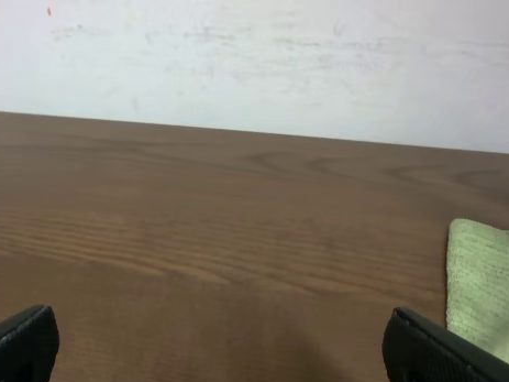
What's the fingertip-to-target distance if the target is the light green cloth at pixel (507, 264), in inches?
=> Estimated at 15.1 in.
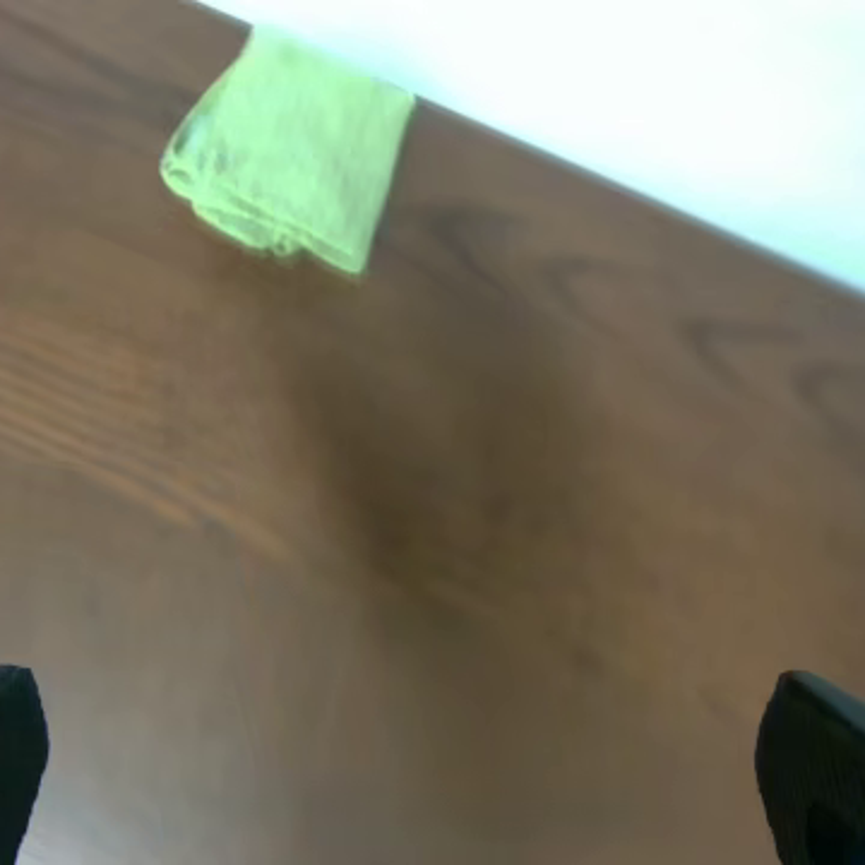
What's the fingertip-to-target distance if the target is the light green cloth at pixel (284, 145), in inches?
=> Estimated at 17.3 in.
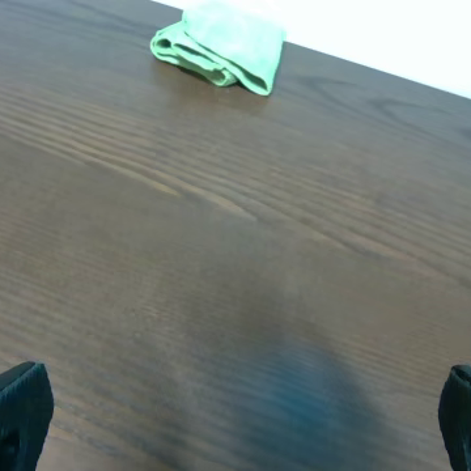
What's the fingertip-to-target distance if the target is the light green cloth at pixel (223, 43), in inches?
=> Estimated at 16.3 in.
